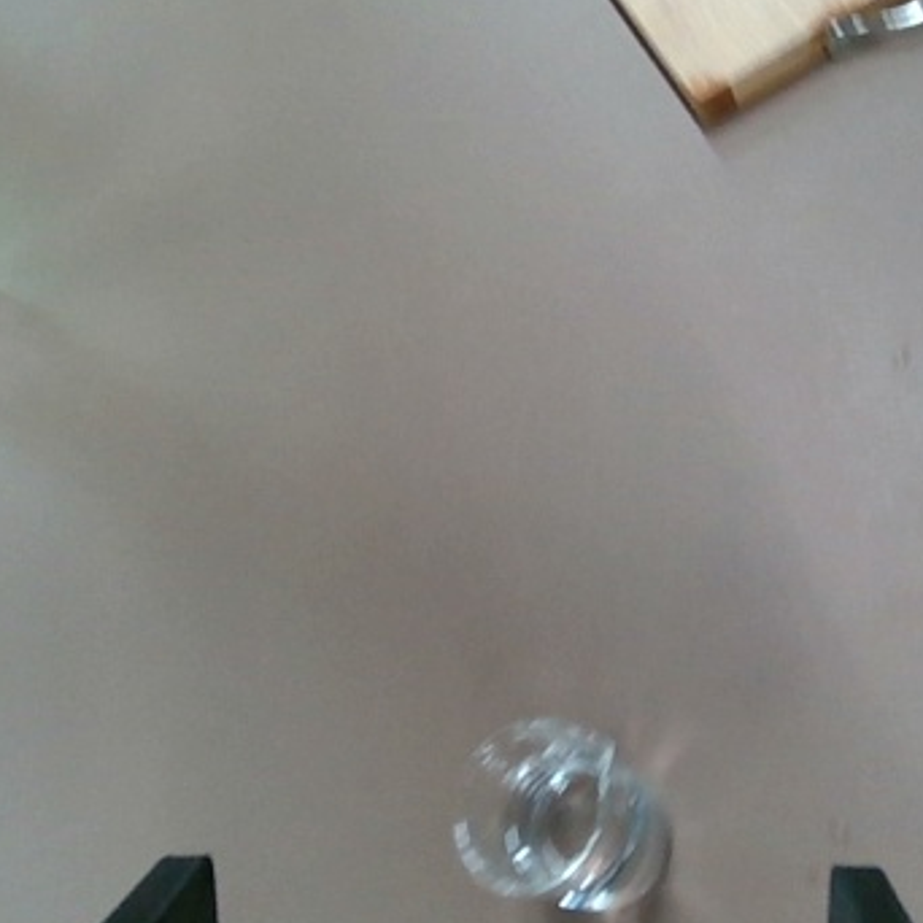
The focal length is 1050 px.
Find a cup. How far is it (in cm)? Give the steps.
Pixel: (562, 816)
Endpoints: (550, 898), (585, 727)
Apparent size = sqrt((585 - 550)^2 + (898 - 727)^2) = 175 px
Physical size: about 5.7 cm
Depth = focal length * physical size / apparent size = 1050 * 5.7 / 175 = 34.2 cm
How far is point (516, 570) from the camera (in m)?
0.398
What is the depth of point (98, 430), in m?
0.538
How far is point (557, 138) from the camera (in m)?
0.496
